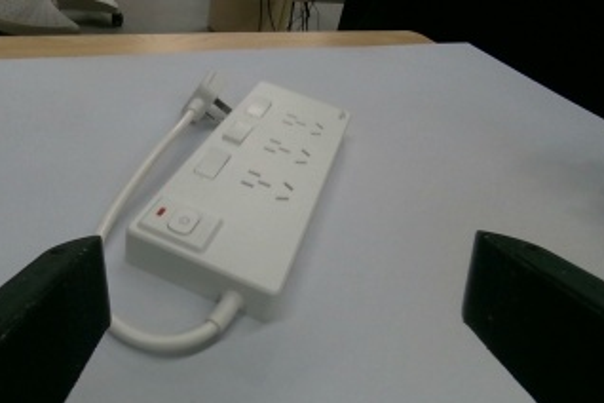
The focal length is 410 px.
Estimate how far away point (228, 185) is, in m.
0.250
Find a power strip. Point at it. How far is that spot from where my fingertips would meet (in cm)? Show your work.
Where the fingertips would meet: pixel (278, 255), depth ≈ 11.4 cm
Power strip: pixel (217, 232), depth ≈ 22.1 cm
Ahead = object depth - fingertip depth = 22.1 - 11.4 = 10.7 cm
Right of the fingertips ≈ -2.4 cm
Down from the fingertips ≈ -0.5 cm
Straight-line distance = √(ahead² + right² + down²) = √(10.7² + (-2.4)² + (-0.5)²) = 11.0 cm
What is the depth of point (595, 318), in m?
0.066
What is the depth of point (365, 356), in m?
0.215
